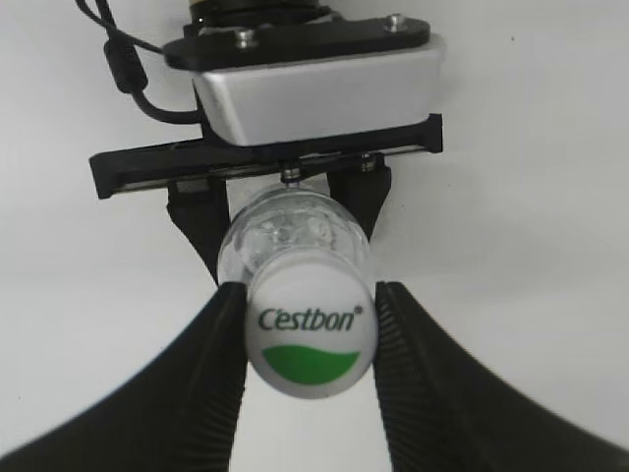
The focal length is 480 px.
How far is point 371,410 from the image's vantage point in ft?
0.93

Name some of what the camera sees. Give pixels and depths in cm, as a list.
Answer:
- cap (312, 335): 10.3 cm

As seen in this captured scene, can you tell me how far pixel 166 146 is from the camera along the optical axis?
190 mm

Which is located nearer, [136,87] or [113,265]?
[136,87]

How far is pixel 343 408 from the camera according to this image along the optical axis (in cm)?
27.9

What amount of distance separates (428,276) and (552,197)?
8.2 cm

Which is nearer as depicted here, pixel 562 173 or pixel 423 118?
pixel 423 118

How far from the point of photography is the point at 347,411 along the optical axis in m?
0.28

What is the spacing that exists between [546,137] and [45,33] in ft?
0.89

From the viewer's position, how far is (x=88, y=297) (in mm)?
271

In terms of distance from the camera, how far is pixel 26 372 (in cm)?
27.3

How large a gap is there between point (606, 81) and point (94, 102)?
0.897 ft

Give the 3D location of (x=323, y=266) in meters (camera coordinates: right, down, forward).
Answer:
(0.001, 0.011, 0.105)

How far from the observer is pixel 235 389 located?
105 millimetres

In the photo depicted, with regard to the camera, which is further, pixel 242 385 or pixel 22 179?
pixel 22 179

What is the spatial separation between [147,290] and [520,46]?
24.3 cm

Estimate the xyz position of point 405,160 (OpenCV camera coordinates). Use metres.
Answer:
(0.048, -0.031, 0.264)

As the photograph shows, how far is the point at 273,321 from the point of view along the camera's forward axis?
0.339 feet
